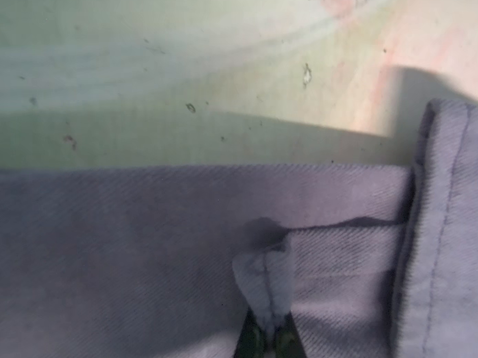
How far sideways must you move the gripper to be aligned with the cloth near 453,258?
7.6 cm to the right
